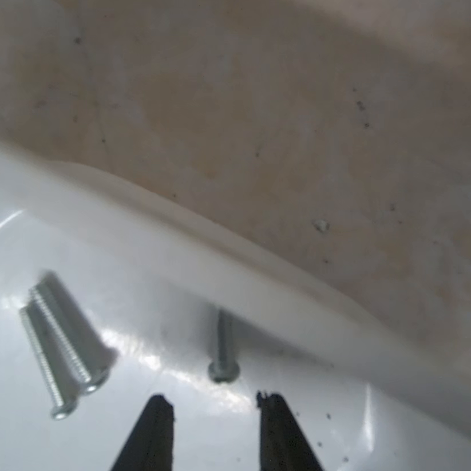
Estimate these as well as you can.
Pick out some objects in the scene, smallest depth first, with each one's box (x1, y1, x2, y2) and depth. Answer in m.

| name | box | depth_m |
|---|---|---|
| silver metal screw | [208, 309, 240, 383] | 0.117 |
| silver metal screw | [31, 278, 110, 394] | 0.118 |
| silver metal screw | [19, 304, 78, 419] | 0.119 |

